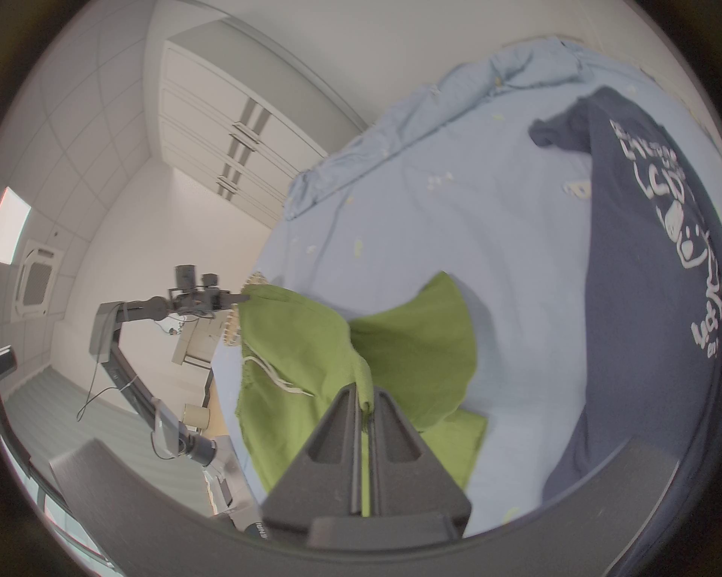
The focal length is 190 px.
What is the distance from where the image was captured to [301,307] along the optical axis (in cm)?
33.6

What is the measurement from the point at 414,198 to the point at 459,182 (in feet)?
0.28

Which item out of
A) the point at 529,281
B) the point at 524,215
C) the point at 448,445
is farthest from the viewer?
the point at 524,215

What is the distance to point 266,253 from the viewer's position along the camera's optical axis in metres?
1.04

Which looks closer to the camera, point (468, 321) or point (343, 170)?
point (468, 321)

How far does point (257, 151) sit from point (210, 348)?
119.40 inches

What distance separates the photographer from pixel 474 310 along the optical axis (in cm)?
17.8

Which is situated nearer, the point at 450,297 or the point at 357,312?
the point at 450,297

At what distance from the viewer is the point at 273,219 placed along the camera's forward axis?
210.9cm

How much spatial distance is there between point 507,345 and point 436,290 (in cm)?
9.3

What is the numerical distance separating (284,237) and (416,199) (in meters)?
0.74

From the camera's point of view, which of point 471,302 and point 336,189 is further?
point 336,189

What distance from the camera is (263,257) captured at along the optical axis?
1039 millimetres

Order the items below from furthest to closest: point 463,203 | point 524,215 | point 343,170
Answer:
point 343,170
point 463,203
point 524,215

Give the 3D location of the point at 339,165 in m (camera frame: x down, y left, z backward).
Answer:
(-0.476, 0.078, -0.667)

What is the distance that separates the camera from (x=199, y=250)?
2363 millimetres

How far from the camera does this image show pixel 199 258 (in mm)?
2434

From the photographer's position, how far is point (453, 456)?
0.12 m

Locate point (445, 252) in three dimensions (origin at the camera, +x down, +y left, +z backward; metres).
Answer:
(-0.048, -0.110, -0.235)

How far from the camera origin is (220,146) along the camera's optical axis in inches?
45.82

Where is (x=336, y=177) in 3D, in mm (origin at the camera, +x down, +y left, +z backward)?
(-425, 89, -675)

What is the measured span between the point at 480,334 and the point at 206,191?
9.812 feet

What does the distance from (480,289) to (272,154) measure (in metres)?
1.63
